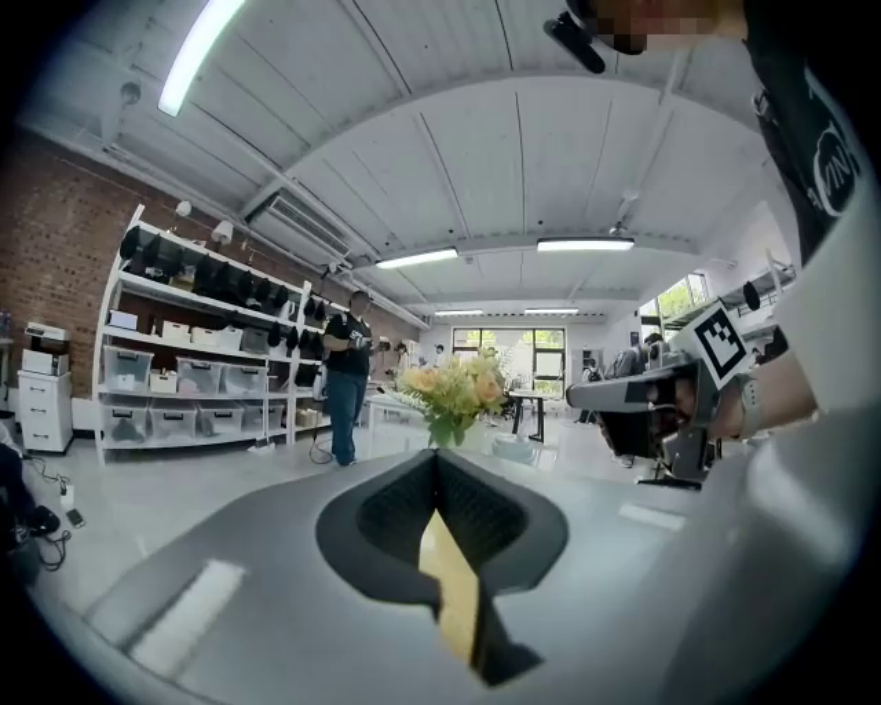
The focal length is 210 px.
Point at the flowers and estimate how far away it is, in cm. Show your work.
Position in the image: (450, 391)
Endpoints: (422, 411), (504, 385)
Apparent size = √((504 − 422)² + (411 − 385)²) = 86 px
Actual size ≈ 12.8 cm
Distance from the camera = focal length × actual size / apparent size = 210 × 12.8 / 86 = 31.3 cm
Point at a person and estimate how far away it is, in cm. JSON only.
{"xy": [344, 371], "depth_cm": 191.3}
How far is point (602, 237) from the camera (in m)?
1.87
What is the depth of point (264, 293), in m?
1.82
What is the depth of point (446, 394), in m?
0.29
